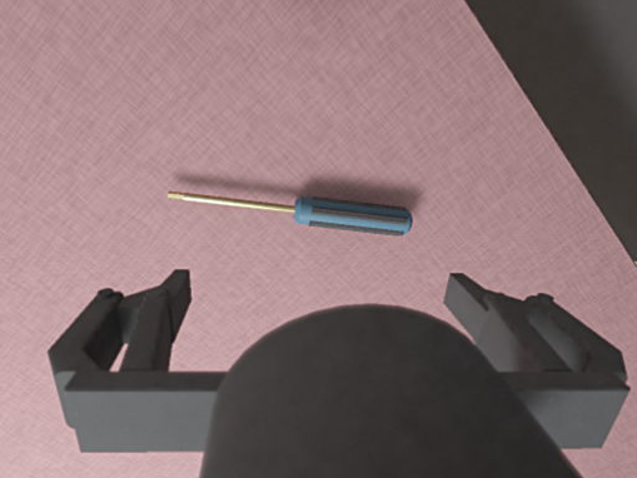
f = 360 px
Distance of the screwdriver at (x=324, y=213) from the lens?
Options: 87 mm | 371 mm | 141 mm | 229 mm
229 mm
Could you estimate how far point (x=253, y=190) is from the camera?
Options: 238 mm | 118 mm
238 mm
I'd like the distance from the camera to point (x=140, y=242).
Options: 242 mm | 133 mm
242 mm
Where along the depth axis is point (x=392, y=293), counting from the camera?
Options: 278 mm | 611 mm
278 mm
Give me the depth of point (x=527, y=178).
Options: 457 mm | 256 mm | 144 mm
256 mm
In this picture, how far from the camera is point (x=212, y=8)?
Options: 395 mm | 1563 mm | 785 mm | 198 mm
198 mm
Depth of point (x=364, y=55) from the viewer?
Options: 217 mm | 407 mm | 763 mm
217 mm
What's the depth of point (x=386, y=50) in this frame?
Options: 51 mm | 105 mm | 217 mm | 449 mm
217 mm
